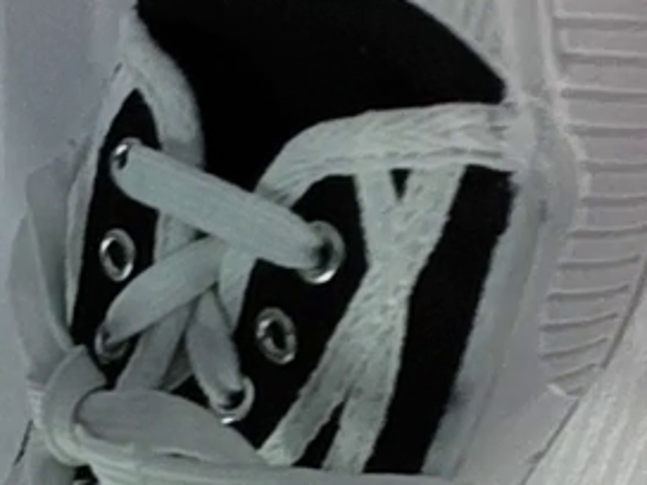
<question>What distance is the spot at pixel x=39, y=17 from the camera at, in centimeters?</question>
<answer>24.9 centimeters</answer>
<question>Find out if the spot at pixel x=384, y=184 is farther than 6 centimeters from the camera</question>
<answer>Yes</answer>
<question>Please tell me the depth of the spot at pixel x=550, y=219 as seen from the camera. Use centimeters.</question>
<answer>10.1 centimeters</answer>
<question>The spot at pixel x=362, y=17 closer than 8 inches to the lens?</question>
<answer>Yes</answer>
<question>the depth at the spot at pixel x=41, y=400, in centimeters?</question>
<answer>12.0 centimeters</answer>
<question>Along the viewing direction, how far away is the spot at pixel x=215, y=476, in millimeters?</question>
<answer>101 millimeters</answer>
